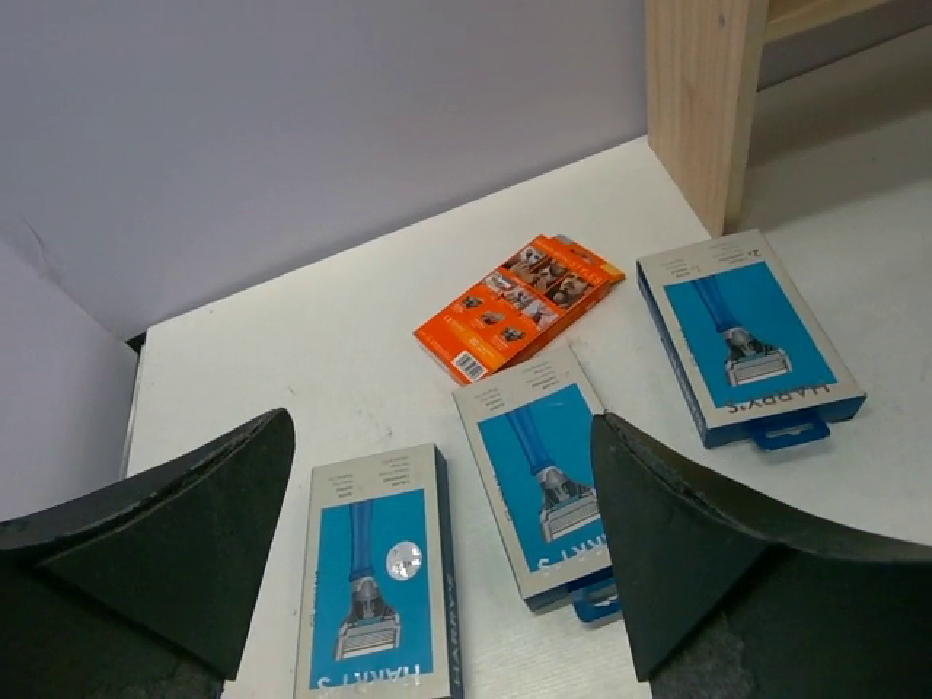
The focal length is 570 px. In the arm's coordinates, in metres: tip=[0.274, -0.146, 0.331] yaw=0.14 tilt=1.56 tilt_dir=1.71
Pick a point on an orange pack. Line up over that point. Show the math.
Orange pack: at (532, 297)
Where the gripper would land: (571, 660)
Gap right in the image ≈ -0.004 m
Gap up in the image ≈ 0.310 m
Image right, in the arm's axes = (cos(yaw), sin(yaw)) = (cos(0.14), sin(0.14)) = (0.990, 0.140)
Image up, in the arm's axes = (-sin(yaw), cos(yaw)) = (-0.140, 0.990)
Move = gap right × image right + gap up × image up = -0.004 × (0.990, 0.140) + 0.310 × (-0.140, 0.990) = (-0.047, 0.306) m
New position = tip + move = (0.274, -0.146) + (-0.047, 0.306) = (0.227, 0.160) m
Distance to move = √((-0.047)² + 0.306²) = 0.310 m
Lined up before the move (within 0.02 m)? 0.310 ≥ 0.02, so no
